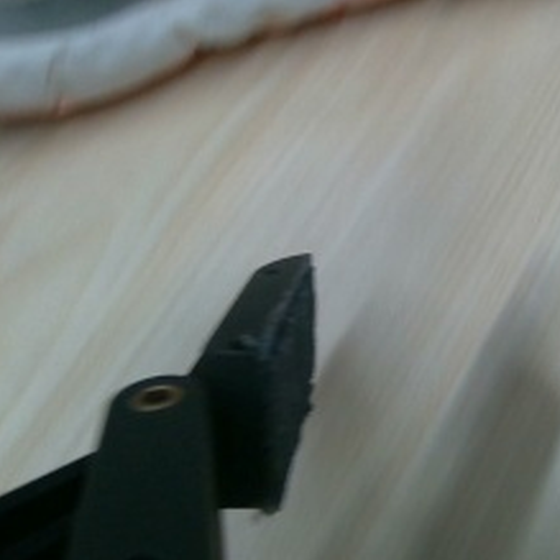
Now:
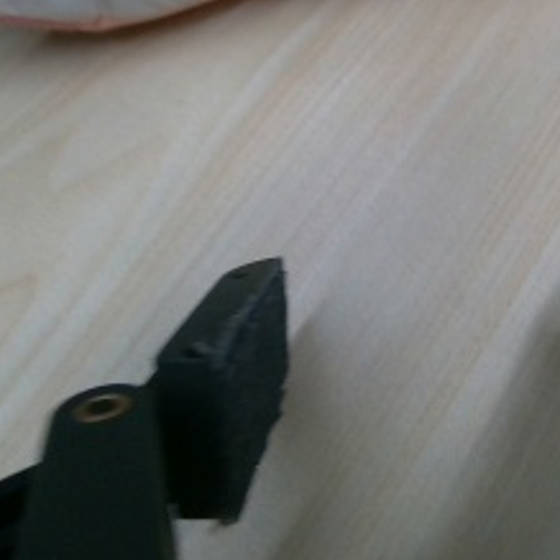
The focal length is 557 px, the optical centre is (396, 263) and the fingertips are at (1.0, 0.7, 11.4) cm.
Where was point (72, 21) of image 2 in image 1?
[32, 108]
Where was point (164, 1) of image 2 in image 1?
[119, 81]
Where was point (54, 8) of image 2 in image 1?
[11, 100]
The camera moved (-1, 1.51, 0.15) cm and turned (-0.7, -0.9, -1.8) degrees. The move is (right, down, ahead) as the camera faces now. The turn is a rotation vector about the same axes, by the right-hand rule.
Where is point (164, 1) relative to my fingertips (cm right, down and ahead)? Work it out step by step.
Same point in image 1: (119, 81)
Lens distortion: small
Without the rotation = (119, 81) rotated by (0.7, 0.9, 1.8) degrees = (135, 66)
Disparity in y = 66 − 1 = 65 px
Pixels from centre = 66 − 263 = -197 px
Depth = (focal length × move down − pixels from centre × move ahead) ÷ disparity = (557 × 1.51 − (-197) × 0.15) ÷ 65 = (841.07 − (-29.55)) ÷ 65 = 870.62 ÷ 65 = 13.4 cm
Right of the camera = (x − centre x) × depth ÷ focal length = (164 − 396) × 13.4 ÷ 557 = -5.6 cm
Down from the camera = (y − centre y) × depth ÷ focal length = (1 − 263) × 13.4 ÷ 557 = -6.3 cm
Offset = (right, down, depth) − fingertips = (-5.6, -6.3, 13.4) − (1.0, 0.7, 11.4) = (-6.6, -7.0, 2.0) cm
Between the fingers? no
